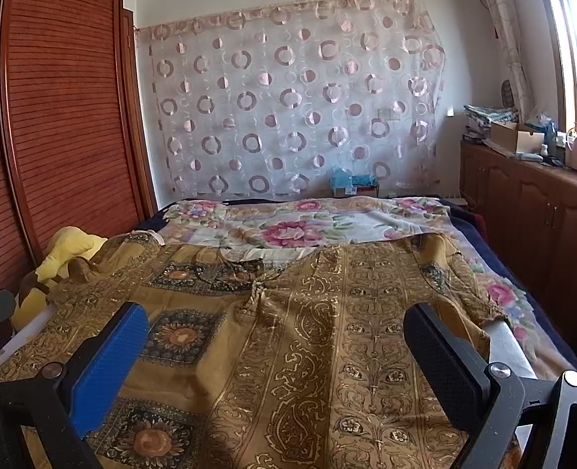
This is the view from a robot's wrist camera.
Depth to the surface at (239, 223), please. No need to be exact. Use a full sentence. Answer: As far as I can tell, the surface at (239, 223) is 57 inches from the camera.
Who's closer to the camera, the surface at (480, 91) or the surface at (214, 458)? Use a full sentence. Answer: Of the surface at (480, 91) and the surface at (214, 458), the shallower in depth is the surface at (214, 458).
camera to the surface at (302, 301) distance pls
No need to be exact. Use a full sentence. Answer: The distance from the camera to the surface at (302, 301) is 16 inches.
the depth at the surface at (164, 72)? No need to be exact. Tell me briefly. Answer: The scene depth at the surface at (164, 72) is 83 inches.
